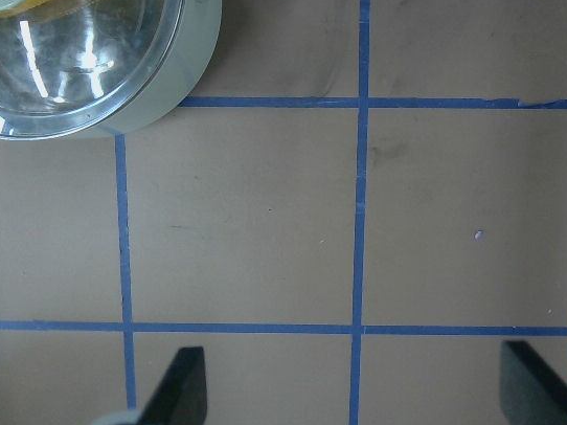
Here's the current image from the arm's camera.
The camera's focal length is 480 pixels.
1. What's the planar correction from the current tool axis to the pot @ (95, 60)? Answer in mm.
left by 206 millimetres, then up by 135 millimetres
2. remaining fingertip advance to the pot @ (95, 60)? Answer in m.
0.28 metres
